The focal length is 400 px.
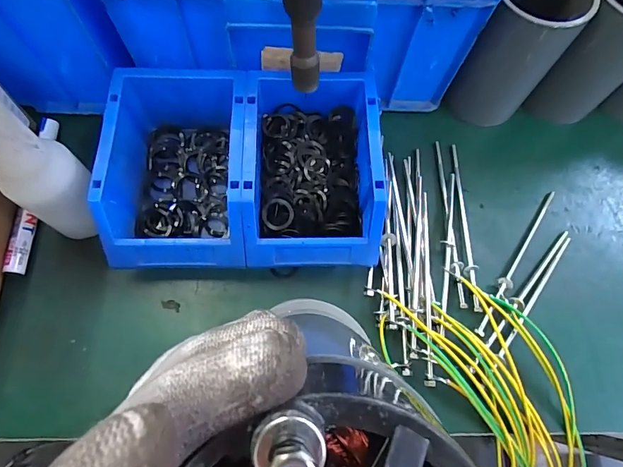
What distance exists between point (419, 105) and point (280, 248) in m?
0.210

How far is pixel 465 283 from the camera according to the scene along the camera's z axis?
1.079ft

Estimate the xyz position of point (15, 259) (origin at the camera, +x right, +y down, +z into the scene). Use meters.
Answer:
(-0.240, 0.021, 0.326)

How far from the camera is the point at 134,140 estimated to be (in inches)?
13.47

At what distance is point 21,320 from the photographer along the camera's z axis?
0.326 meters

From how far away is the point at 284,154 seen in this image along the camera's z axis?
0.356 m

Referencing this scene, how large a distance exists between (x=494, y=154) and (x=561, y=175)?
0.065m

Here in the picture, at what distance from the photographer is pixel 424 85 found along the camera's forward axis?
14.87 inches

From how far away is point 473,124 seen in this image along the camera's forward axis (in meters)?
0.401

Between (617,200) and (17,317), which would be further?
(617,200)

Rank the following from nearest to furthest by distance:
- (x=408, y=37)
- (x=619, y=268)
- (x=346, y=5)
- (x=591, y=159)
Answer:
(x=346, y=5)
(x=408, y=37)
(x=619, y=268)
(x=591, y=159)

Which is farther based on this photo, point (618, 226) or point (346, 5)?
point (618, 226)

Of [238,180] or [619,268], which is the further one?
[619,268]

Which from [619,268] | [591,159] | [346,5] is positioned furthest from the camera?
[591,159]

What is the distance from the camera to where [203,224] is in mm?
349

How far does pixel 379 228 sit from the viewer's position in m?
0.301

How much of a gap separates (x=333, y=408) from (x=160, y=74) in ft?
1.061

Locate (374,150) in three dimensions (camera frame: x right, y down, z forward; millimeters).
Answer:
(49, -63, 304)

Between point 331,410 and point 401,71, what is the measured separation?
0.332 m

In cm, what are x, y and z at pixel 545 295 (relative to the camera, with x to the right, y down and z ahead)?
(19.9, 5.2, 33.6)

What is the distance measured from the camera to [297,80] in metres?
0.179

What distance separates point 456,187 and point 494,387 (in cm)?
17.3

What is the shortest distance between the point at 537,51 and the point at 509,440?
12.32 inches
